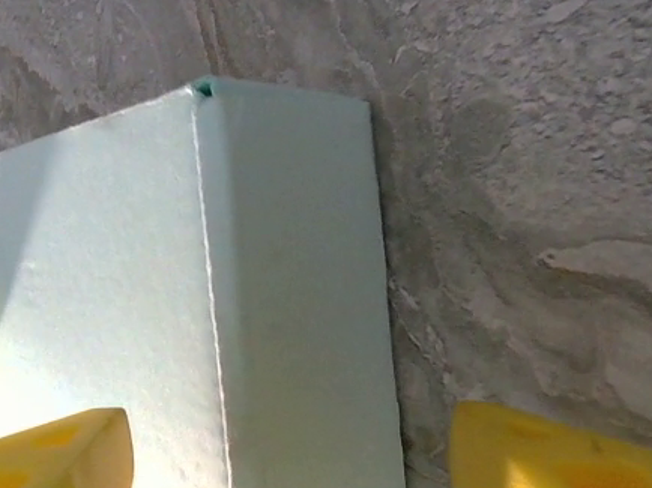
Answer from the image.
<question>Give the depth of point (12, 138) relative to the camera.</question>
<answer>Roughly 26.2 centimeters.</answer>
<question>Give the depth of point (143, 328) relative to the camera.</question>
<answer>Roughly 11.4 centimeters.</answer>
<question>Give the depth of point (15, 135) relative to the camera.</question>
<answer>Roughly 26.0 centimeters.</answer>
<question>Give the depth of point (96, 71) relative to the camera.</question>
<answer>Roughly 19.8 centimeters.</answer>
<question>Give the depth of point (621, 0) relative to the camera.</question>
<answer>Roughly 8.7 centimeters.</answer>
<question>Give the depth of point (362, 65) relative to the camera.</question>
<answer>Roughly 12.0 centimeters.</answer>
